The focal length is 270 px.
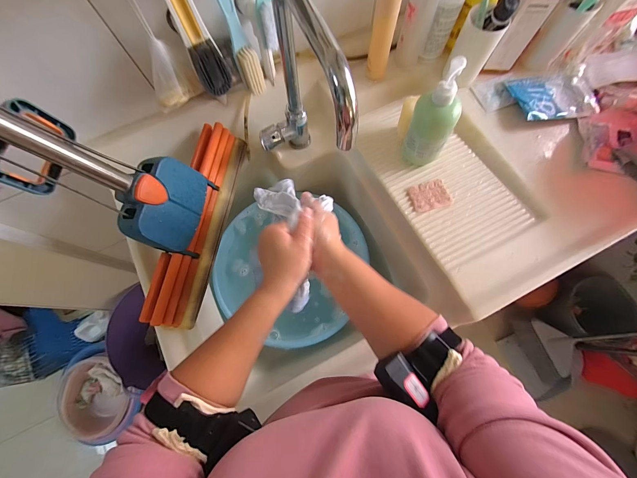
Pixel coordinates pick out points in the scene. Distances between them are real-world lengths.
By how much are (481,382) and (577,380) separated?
4.174 ft

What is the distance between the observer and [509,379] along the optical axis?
0.844 ft

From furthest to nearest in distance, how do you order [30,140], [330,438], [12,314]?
1. [12,314]
2. [30,140]
3. [330,438]

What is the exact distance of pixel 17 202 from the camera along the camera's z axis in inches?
23.23

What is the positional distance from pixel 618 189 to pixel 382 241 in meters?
0.400

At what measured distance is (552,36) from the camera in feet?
1.642

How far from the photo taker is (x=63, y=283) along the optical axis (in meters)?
1.150

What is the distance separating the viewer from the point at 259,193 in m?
0.434

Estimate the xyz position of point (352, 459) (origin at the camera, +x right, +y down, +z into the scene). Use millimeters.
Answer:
(26, 167, 206)

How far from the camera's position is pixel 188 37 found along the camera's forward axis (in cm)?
38.9

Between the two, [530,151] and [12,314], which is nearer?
[530,151]

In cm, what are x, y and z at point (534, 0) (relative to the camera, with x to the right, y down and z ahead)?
(34.7, -38.3, 43.5)

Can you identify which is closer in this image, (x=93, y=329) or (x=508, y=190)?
(x=508, y=190)

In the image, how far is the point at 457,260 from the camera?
45.2cm

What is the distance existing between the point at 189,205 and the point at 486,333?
1380 millimetres

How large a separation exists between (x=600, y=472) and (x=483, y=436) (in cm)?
6.4

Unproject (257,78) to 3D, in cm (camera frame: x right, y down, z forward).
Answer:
(-10.9, -28.6, 48.5)

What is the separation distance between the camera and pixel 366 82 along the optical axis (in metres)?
0.573

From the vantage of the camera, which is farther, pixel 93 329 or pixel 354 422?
pixel 93 329

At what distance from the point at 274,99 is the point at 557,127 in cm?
54.9

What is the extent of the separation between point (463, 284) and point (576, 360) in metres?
1.087

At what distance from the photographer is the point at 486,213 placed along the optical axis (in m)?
0.477

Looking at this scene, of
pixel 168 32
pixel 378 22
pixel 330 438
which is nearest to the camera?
pixel 330 438
